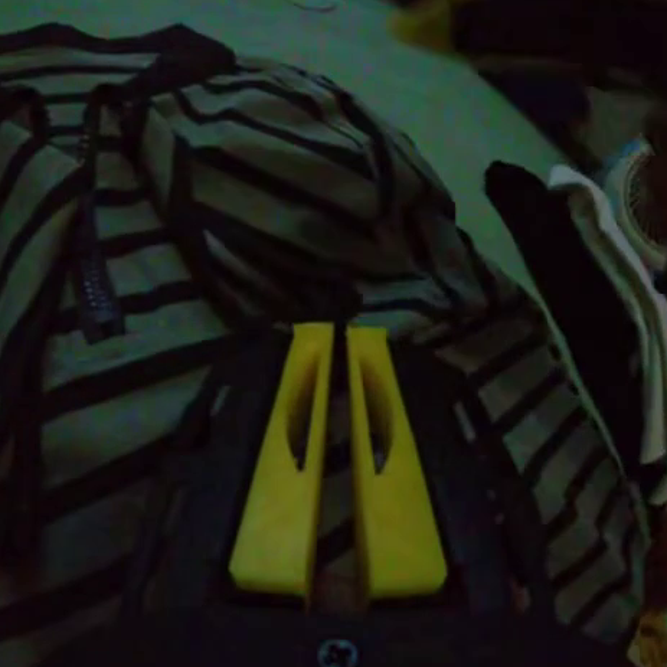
1. What's the z-distance of the surface at 105,55 from the camera?
roughly 13.6 in
2. Which one is deeper in the image, the surface at 333,252 or the surface at 48,517?
the surface at 333,252
3. If you measured from the camera, would the surface at 252,316 or the surface at 464,245 be closer?
the surface at 252,316
4. Work out how far the surface at 610,597 is from the camera's viewpoint.
roughly 11.7 in
5. I want to know how far the surface at 428,280 is from the camera.
roughly 14.2 in
